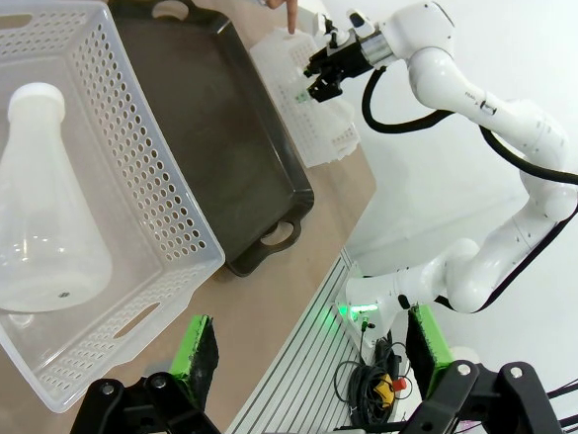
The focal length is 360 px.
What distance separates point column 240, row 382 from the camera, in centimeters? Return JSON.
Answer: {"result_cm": 39.0}
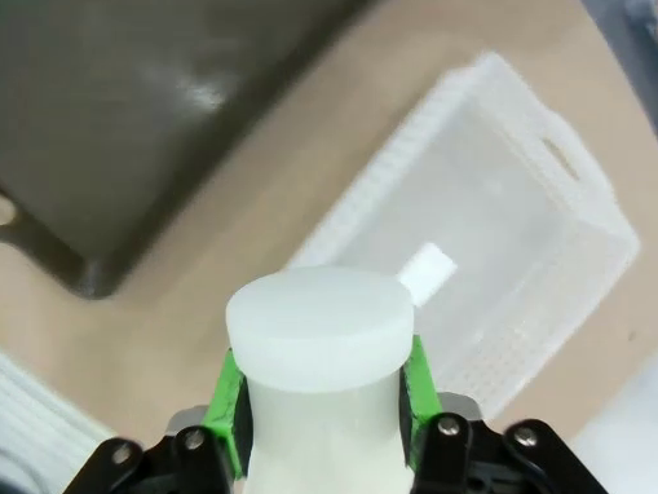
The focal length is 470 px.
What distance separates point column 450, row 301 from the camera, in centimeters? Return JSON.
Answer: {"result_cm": 41.1}
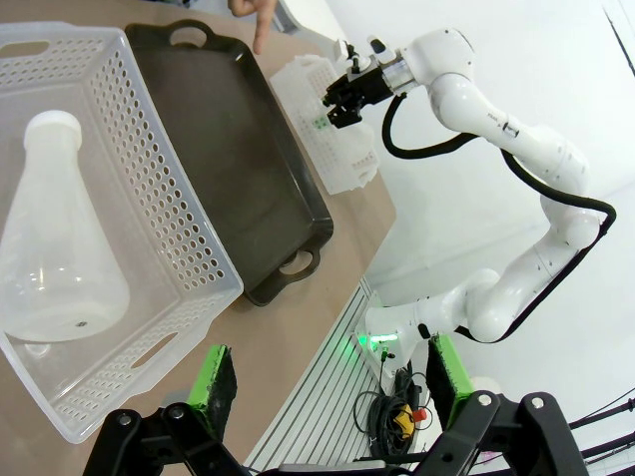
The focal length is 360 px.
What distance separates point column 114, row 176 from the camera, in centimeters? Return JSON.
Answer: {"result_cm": 31.5}
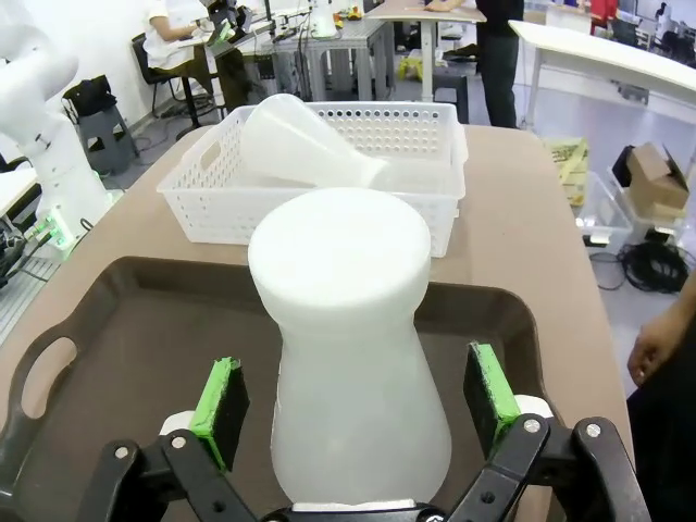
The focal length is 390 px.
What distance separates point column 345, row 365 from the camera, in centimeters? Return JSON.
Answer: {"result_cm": 11.5}
